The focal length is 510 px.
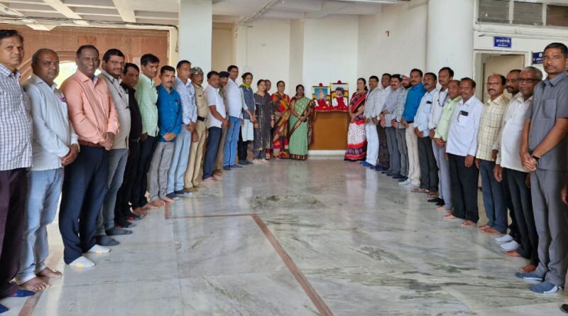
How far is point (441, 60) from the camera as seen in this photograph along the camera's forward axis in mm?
7363

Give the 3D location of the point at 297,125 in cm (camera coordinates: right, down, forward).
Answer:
(24, -61, 946)

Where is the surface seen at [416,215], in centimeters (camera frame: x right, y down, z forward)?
(137, 59, 528)

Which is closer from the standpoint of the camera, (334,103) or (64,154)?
(64,154)

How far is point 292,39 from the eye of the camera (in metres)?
11.7

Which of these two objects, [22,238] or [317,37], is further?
[317,37]

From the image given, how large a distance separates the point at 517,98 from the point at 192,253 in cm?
275

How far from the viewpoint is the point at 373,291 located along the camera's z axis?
10.5 feet

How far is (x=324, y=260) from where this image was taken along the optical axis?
379 centimetres

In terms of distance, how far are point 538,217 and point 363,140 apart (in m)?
5.82

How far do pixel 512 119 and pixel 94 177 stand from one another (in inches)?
122

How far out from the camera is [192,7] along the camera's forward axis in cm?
852

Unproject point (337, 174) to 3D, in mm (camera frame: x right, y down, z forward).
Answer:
(825, 251, 7852)

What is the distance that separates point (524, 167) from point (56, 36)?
47.2ft

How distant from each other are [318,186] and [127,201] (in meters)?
2.82

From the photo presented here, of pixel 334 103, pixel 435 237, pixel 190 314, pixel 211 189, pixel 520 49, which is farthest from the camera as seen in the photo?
pixel 334 103

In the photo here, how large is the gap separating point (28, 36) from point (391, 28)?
10.5 m

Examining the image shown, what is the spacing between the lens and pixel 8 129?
2.68m

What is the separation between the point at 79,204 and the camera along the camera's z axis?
11.5 ft

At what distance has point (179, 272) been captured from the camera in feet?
11.4

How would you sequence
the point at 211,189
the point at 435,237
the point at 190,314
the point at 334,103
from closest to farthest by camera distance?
the point at 190,314, the point at 435,237, the point at 211,189, the point at 334,103

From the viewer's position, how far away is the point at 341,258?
152 inches

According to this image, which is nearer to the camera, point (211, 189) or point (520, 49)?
point (211, 189)
